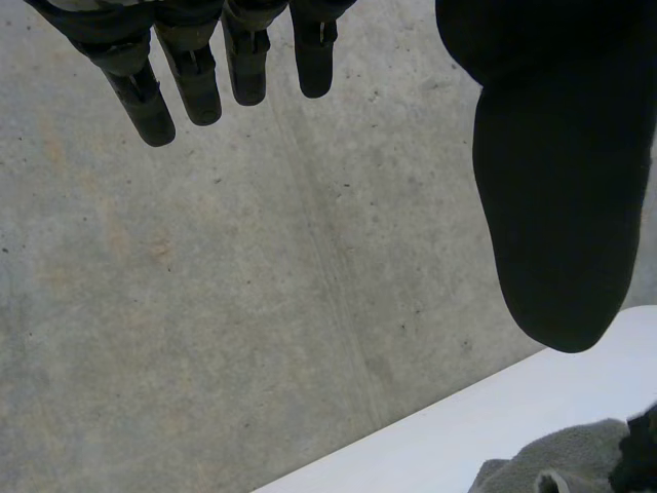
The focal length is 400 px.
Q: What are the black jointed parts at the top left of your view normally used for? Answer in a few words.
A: Gripping and holding objects
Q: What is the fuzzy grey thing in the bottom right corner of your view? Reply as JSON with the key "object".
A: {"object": "cloth"}
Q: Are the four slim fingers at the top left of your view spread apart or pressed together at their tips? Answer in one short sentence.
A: Their tips are spread apart, with gaps between them.
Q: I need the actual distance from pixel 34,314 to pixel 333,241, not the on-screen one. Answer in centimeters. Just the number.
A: 45.6
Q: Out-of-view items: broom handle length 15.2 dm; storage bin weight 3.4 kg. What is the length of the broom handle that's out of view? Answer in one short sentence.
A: The broom handle is 15.2 dm long.
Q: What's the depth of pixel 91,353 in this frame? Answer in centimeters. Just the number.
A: 58.3
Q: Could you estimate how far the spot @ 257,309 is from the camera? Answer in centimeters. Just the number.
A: 65.4
